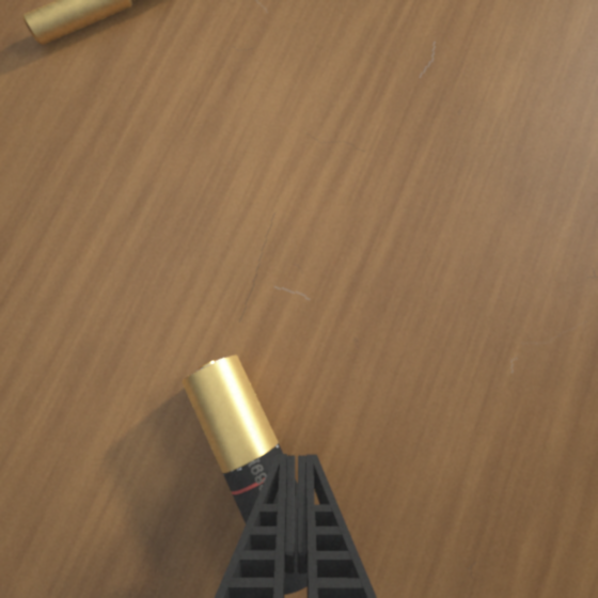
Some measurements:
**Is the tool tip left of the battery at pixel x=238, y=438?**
Nope.

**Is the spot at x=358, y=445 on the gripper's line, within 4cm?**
Yep.

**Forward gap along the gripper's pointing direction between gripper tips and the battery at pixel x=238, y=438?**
1.1cm.

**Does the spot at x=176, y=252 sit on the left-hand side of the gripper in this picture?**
Yep.

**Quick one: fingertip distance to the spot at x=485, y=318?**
8.1cm.

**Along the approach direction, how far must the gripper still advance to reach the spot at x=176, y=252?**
6.3cm.

